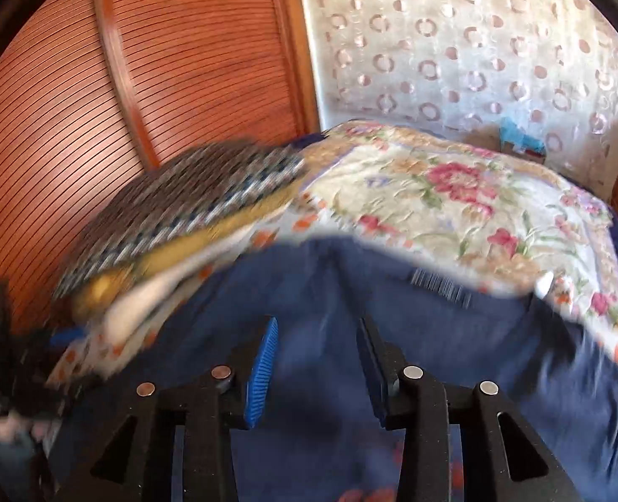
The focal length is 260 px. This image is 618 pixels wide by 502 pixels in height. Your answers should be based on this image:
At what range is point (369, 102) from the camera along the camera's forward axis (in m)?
1.57

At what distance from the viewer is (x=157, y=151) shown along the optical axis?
0.59m

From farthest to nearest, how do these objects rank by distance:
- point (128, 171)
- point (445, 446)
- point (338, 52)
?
point (338, 52), point (128, 171), point (445, 446)

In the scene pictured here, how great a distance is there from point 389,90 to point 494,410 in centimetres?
183.5

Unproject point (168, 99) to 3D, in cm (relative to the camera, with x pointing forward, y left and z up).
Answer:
(55.3, 38.9, 41.6)

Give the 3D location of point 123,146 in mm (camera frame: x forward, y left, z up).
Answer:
(515, 486, 276)

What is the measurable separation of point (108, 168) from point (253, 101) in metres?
0.54

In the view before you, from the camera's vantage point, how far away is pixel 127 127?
1.635 feet

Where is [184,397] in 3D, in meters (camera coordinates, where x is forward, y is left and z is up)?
(0.062, 0.037, -0.043)

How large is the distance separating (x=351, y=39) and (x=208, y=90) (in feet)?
4.13

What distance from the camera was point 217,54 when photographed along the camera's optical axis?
60.6 centimetres

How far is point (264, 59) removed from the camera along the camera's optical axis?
2.492ft

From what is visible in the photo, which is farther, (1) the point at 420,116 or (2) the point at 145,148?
(1) the point at 420,116

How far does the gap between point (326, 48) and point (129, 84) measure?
4.981 ft

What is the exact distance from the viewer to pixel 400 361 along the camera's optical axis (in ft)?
0.26

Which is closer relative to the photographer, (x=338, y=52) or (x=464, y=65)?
(x=464, y=65)

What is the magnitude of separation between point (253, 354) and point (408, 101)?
1799 mm

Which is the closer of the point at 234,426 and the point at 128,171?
the point at 234,426

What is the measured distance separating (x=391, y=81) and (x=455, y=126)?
0.51 metres

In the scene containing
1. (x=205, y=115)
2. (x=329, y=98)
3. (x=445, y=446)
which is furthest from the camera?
(x=329, y=98)

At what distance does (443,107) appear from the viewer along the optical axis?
130.0 cm

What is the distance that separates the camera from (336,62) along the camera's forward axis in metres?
1.48

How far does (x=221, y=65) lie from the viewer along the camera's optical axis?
2.097ft
